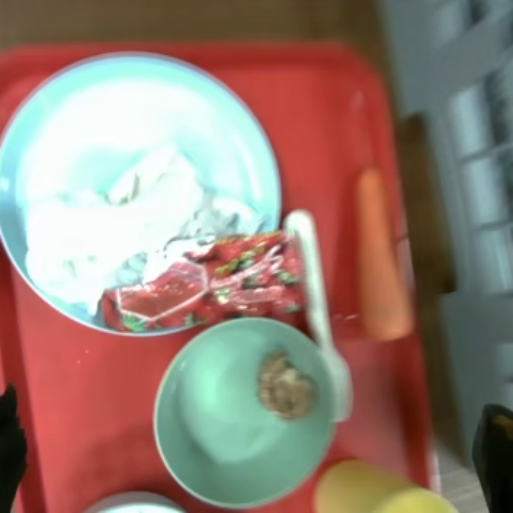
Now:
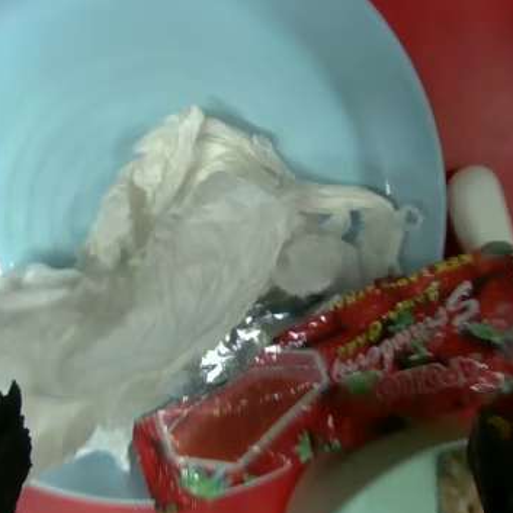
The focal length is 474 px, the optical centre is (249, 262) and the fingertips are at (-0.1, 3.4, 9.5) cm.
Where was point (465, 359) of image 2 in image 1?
[274, 288]
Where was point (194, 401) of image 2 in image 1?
[136, 287]
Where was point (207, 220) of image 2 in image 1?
[167, 197]
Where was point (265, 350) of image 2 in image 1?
[178, 260]
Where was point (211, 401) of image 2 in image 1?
[145, 288]
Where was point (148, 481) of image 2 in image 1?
[105, 319]
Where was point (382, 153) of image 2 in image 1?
[255, 189]
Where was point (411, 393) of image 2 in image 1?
[247, 301]
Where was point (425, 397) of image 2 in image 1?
[253, 304]
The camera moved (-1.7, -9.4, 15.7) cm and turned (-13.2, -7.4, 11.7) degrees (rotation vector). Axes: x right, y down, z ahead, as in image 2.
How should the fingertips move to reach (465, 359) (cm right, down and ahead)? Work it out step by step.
Same point in image 1: (274, 288)
Lens distortion: small
With the camera's turn undone = (274, 288) rotated by (13.2, 7.4, -11.7) degrees = (330, 166)
Disparity in y = 166 − 359 = -193 px
Pixels from centre = 166 − 262 = -96 px
Depth = (focal length × move down − pixels from centre × move ahead) / disparity = (474 × (-9.4) − (-96) × 15.7) / (-193) = (-4455.6 − (-1507.2)) / (-193) = -2948.4 / (-193) = 15.3 cm
Right of the camera = (x − centre x) × depth / focal length = (465 − 249) × 15.3 / 474 = 7.0 cm
Down from the camera = (y − centre y) × depth / focal length = (359 − 262) × 15.3 / 474 = 3.1 cm
Offset = (right, down, depth) − fingertips = (7.0, 3.1, 15.3) − (-0.1, 3.4, 9.5) = (7.1, -0.3, 5.8) cm
Would the fingertips close on that exact spot? no
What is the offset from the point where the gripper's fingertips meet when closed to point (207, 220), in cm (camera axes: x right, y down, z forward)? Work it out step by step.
Same point in image 1: (167, 197)
Lens distortion: small
With the camera's turn undone = (167, 197) rotated by (13.2, 7.4, -11.7) degrees = (203, 96)
Disparity in y = 96 − 220 = -124 px
Pixels from centre = 96 − 262 = -166 px
Depth = (focal length × move down − pixels from centre × move ahead) / disparity = (474 × (-9.4) − (-166) × 15.7) / (-124) = (-4455.6 − (-2606.2)) / (-124) = -1849.4 / (-124) = 14.9 cm
Right of the camera = (x − centre x) × depth / focal length = (207 − 249) × 14.9 / 474 = -1.3 cm
Down from the camera = (y − centre y) × depth / focal length = (220 − 262) × 14.9 / 474 = -1.3 cm
Offset = (right, down, depth) − fingertips = (-1.3, -1.3, 14.9) − (-0.1, 3.4, 9.5) = (-1.2, -4.7, 5.4) cm
Would the fingertips close on that exact spot? no
